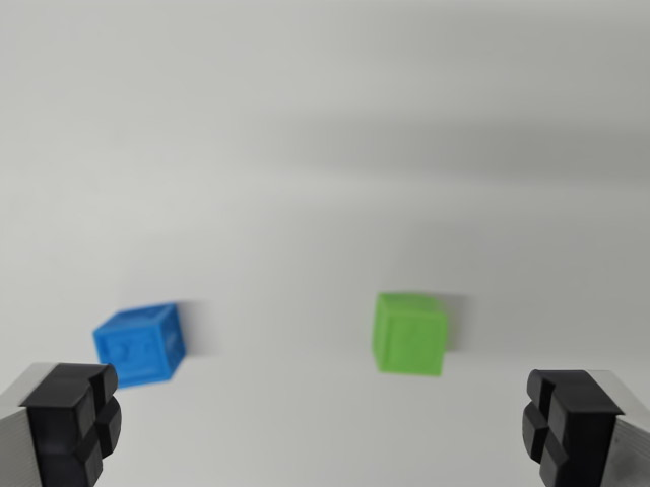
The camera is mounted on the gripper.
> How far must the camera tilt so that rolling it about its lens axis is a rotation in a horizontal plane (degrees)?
10 deg
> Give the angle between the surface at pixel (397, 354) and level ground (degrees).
5 deg
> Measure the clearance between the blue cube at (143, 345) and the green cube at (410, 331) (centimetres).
16.5 cm
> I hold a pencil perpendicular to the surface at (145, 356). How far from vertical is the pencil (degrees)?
5 deg
